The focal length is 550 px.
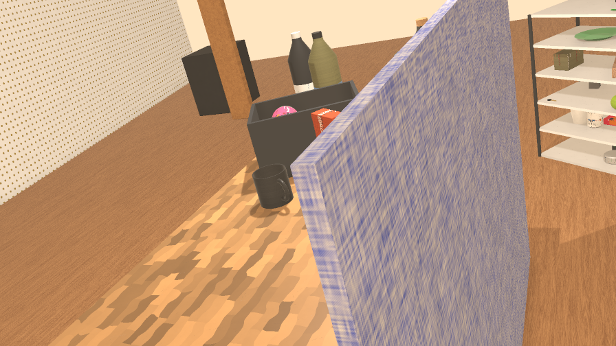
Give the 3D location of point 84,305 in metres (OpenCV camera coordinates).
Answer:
(-0.968, 0.576, 2.370)

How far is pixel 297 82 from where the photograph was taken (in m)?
1.730

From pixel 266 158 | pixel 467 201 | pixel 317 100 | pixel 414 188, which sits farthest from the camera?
pixel 317 100

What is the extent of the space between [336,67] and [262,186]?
1.687ft

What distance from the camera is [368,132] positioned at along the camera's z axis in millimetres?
489

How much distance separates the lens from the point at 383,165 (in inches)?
20.66

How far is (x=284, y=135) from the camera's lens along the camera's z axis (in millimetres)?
1421

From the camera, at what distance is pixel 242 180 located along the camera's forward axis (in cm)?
152.4

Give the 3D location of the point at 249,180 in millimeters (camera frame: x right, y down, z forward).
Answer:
(-160, 22, 1511)

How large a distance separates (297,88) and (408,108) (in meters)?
1.158

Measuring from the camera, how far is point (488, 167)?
1.134m

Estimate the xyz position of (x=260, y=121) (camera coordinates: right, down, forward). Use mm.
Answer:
(-121, -133, 1406)

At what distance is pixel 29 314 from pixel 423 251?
229.5cm

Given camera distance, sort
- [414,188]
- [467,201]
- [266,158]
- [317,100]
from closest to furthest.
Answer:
[414,188] < [467,201] < [266,158] < [317,100]

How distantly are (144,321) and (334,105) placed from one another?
2.285 ft

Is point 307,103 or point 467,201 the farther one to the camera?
point 307,103

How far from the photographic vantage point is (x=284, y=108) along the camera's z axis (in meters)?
1.516

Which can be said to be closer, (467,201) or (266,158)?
(467,201)

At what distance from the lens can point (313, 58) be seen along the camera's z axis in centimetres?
161.2

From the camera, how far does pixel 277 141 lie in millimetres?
1427

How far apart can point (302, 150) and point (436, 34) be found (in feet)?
2.387

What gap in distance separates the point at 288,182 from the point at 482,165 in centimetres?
46.6

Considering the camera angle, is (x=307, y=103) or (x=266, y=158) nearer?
(x=266, y=158)
